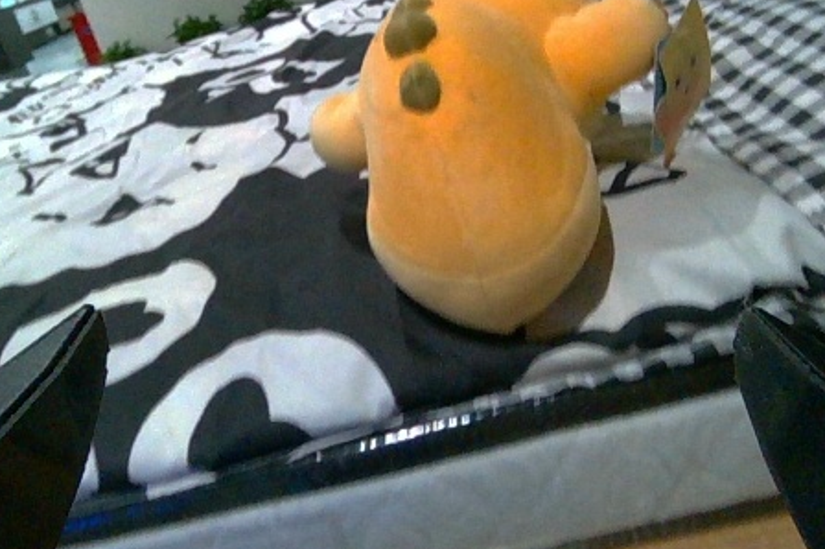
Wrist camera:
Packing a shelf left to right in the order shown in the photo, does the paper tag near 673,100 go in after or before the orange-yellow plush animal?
after
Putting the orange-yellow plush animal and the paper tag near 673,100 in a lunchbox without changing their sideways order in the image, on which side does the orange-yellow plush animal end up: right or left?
left
